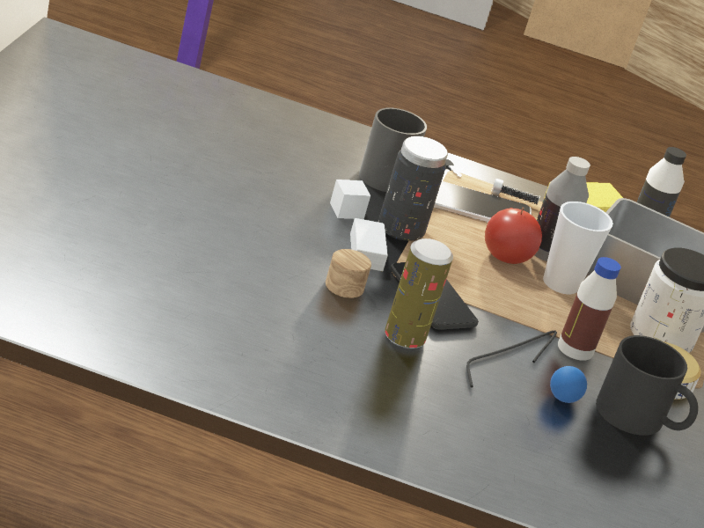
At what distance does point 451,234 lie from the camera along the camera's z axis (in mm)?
2103

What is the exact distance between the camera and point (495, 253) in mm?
2052

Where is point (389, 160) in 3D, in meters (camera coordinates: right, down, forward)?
(0.054, -0.148, 2.137)

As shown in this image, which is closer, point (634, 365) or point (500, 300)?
point (634, 365)

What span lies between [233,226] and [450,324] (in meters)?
0.321

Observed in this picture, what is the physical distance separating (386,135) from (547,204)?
0.815ft

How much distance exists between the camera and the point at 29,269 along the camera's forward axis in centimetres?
179.0

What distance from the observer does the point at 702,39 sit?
474.5 centimetres

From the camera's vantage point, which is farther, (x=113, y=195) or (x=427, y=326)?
(x=113, y=195)

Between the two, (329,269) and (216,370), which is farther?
(329,269)

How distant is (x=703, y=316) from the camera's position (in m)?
1.944

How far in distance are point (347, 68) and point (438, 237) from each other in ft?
7.876

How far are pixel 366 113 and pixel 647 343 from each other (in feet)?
8.004

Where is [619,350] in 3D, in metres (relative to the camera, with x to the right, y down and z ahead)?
(0.322, 0.104, 1.792)

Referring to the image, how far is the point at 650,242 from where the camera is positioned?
215.7 cm

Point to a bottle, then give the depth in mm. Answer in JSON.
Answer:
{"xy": [590, 311], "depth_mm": 1873}

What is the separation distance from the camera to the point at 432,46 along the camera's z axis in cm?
471.5

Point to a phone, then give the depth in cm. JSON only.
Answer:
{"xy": [473, 202], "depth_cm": 217.9}

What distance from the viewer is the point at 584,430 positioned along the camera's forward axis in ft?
5.868
